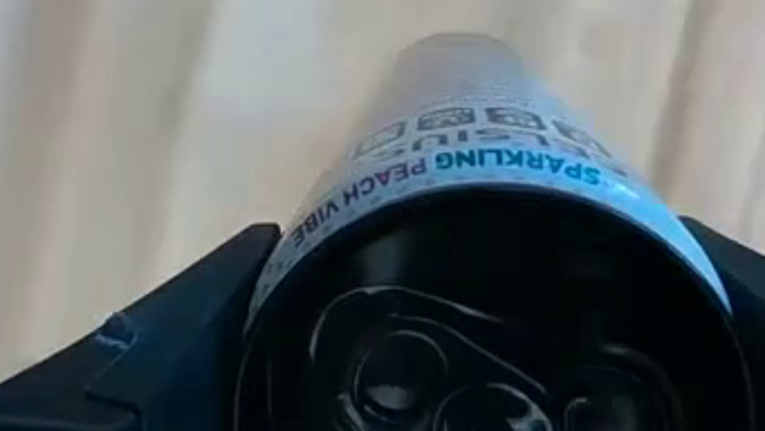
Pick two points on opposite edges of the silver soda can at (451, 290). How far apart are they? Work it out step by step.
Actual size ≈ 4.9 cm
Edges: (254, 290), (723, 290)
Size in the image = 723 - 254 = 469 px
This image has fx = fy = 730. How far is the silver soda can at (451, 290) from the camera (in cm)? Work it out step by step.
Distance = focal length * actual size / size in the image = 730 * 4.9 / 469 = 7.6 cm
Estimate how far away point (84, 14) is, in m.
0.273
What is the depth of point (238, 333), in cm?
8.4
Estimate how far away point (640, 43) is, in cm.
28.7
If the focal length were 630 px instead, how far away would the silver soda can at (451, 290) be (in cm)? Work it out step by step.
Distance = focal length * actual size / size in the image = 630 * 4.9 / 469 = 6.6 cm
